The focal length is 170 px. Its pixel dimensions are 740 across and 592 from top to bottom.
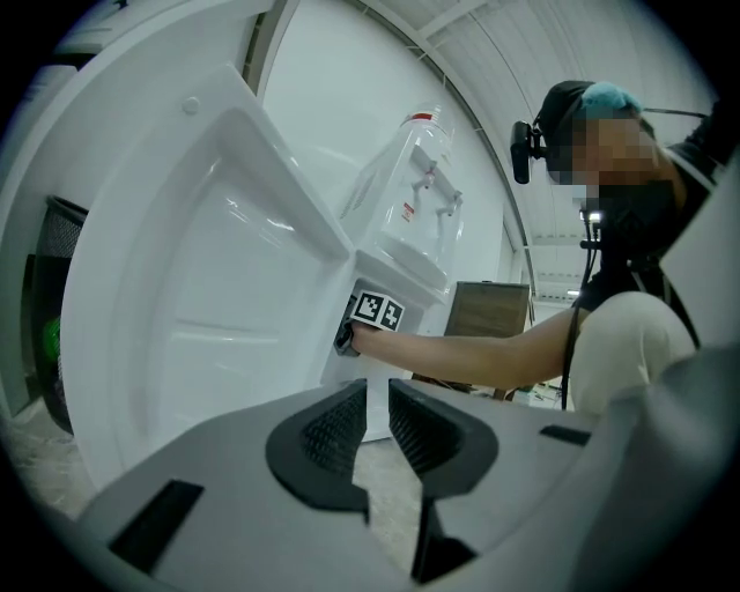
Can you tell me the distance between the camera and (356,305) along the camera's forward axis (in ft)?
1.146

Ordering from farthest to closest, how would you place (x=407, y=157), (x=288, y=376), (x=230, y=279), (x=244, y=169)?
(x=407, y=157), (x=288, y=376), (x=230, y=279), (x=244, y=169)

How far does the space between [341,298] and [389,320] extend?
10.1 centimetres

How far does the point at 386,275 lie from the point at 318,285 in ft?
0.492

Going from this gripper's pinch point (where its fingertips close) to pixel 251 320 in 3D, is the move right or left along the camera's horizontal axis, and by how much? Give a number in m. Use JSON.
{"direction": "left", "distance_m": 0.154}

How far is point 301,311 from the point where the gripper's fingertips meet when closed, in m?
0.180

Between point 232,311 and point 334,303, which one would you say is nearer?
point 232,311

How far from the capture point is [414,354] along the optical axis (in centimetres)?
29.6

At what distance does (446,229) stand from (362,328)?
391 millimetres

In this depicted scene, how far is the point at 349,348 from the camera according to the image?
0.374 m

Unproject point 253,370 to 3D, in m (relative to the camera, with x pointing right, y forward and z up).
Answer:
(-0.156, 0.193, -0.100)

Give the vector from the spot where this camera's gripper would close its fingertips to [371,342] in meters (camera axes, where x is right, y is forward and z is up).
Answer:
(-0.010, 0.213, -0.038)

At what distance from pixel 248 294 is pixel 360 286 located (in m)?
0.223

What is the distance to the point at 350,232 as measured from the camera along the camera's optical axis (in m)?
0.324

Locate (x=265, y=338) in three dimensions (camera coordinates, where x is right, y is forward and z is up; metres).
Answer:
(-0.141, 0.204, -0.057)

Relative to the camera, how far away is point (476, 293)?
1.055m

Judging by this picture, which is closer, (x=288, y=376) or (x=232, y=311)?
(x=232, y=311)

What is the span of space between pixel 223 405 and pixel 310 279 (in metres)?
0.213

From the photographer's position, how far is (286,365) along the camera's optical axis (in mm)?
233

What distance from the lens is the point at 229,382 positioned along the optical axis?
0.166 metres

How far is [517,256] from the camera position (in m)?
3.007

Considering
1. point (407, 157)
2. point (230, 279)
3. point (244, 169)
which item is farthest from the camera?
point (407, 157)

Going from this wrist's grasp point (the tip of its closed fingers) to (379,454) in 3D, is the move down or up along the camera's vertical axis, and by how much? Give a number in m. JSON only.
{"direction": "down", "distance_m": 0.315}

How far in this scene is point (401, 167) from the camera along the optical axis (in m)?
0.341

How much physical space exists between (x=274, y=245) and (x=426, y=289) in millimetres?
327

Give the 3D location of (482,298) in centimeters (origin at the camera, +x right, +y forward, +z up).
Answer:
(70.6, 101.2, -2.8)
